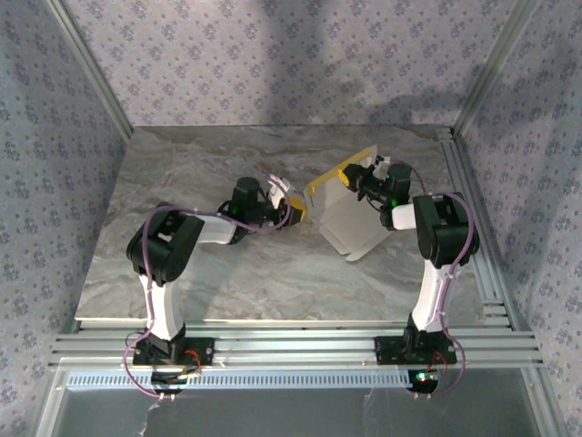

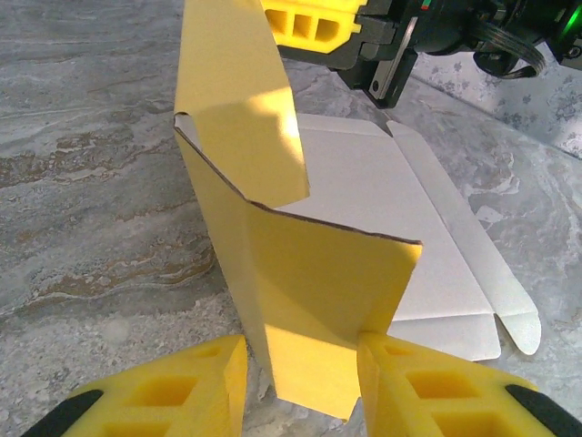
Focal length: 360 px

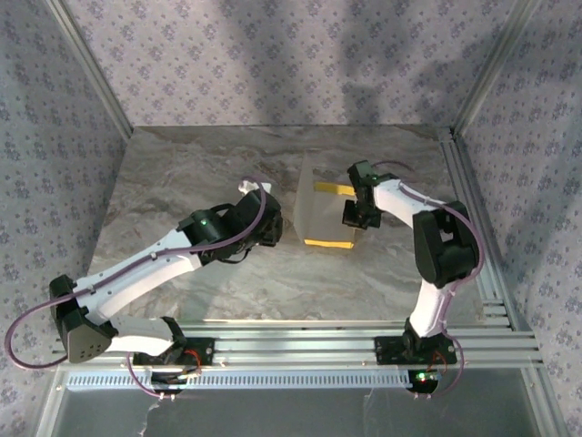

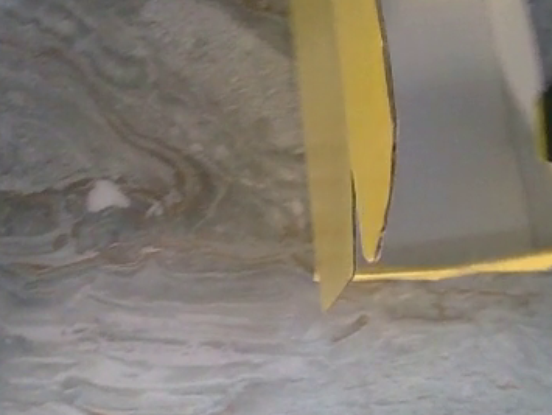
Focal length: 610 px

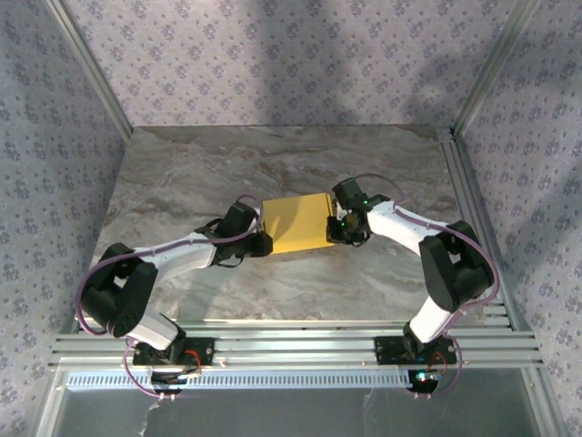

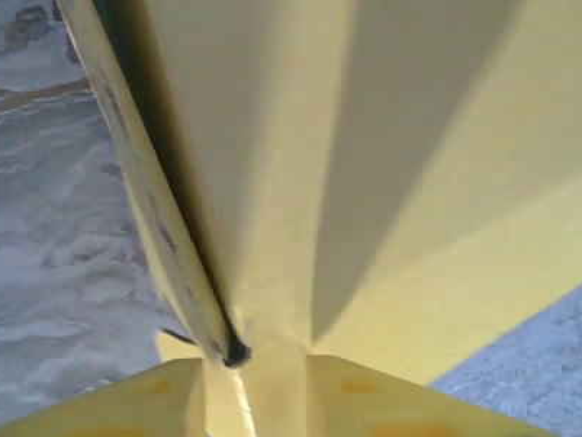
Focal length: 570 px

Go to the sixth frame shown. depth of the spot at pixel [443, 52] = 11 cm
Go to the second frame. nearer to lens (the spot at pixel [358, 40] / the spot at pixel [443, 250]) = the spot at pixel [358, 40]
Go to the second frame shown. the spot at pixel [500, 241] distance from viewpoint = 30 cm
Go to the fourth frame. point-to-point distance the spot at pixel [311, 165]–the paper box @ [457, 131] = 10 cm
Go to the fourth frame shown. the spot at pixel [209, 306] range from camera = 31 cm
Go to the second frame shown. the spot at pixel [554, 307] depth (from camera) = 26 cm
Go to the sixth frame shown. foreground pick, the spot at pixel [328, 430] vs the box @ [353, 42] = the spot at pixel [328, 430]
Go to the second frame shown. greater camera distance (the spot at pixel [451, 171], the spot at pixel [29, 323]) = the spot at pixel [451, 171]
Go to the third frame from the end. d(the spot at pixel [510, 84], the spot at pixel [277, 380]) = 23 cm
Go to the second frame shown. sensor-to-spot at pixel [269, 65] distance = 10 cm
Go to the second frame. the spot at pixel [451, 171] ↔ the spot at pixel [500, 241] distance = 9 cm
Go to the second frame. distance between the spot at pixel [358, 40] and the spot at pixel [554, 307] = 24 cm
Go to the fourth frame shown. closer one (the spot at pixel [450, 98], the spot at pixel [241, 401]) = the spot at pixel [241, 401]
